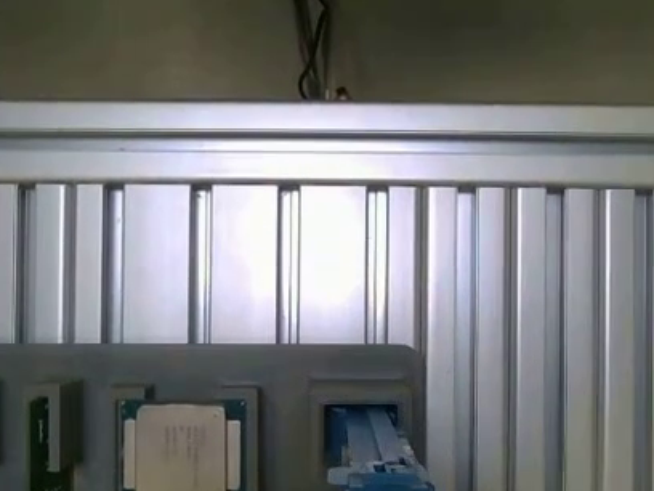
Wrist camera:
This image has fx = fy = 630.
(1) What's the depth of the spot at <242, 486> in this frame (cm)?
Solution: Somewhere near 25.6 cm.
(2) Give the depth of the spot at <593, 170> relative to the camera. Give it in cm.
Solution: The spot at <593, 170> sits about 28.5 cm away.
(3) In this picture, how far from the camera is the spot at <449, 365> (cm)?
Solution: Roughly 27.6 cm.
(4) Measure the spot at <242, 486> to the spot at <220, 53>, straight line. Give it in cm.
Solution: roughly 103.2 cm
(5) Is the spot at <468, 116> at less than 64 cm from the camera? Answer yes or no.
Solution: Yes.
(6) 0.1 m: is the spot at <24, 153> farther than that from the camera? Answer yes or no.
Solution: Yes.
